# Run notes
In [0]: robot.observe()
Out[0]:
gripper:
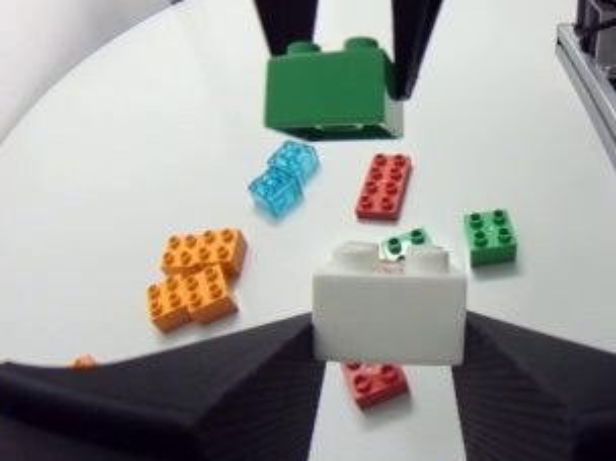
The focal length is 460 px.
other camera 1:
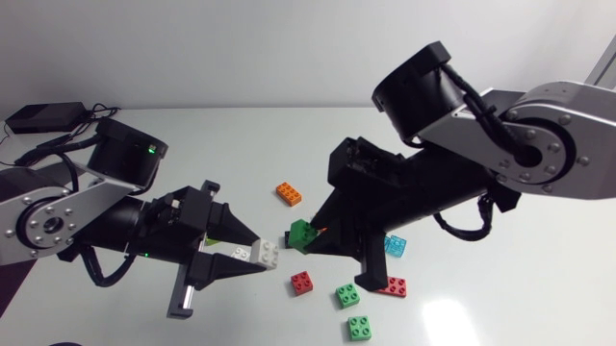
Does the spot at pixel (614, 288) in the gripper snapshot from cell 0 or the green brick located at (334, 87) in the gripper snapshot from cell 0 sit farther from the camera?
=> The spot at pixel (614, 288) in the gripper snapshot from cell 0 is the farther one.
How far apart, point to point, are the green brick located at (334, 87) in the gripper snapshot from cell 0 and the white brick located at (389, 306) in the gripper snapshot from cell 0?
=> That's roughly 5.3 centimetres.
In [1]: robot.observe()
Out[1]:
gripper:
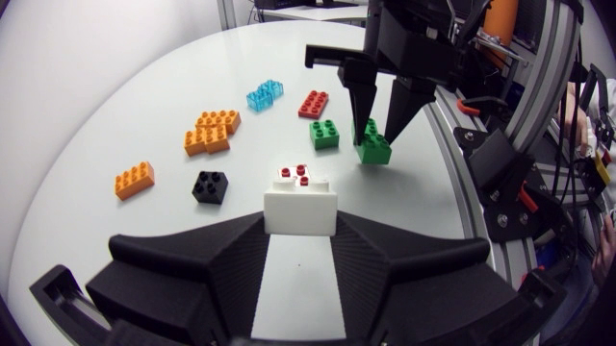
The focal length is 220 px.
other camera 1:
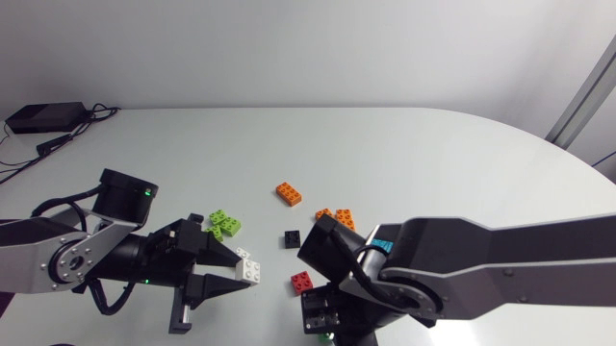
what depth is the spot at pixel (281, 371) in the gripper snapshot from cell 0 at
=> Roughly 7.5 centimetres from the viewpoint.
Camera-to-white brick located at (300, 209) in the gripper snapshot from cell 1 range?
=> Approximately 9.5 centimetres.
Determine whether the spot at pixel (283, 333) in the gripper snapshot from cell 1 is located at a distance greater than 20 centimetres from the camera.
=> Nope
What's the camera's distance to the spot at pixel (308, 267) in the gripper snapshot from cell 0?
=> The spot at pixel (308, 267) in the gripper snapshot from cell 0 sits about 33.1 centimetres away.
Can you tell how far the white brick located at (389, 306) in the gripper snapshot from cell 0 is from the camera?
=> Around 9.6 centimetres.
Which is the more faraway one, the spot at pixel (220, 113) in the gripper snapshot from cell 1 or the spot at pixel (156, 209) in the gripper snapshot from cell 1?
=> The spot at pixel (220, 113) in the gripper snapshot from cell 1, by depth.
